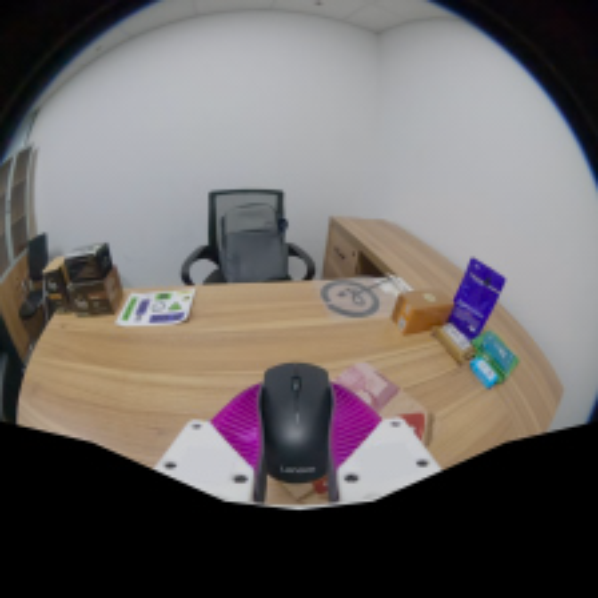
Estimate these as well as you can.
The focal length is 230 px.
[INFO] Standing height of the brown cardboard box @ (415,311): 3 in
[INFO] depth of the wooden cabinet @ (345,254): 47 in
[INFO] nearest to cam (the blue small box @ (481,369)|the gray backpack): the blue small box
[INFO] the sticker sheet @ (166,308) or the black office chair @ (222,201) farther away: the black office chair
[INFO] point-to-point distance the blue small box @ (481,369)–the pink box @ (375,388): 11 in
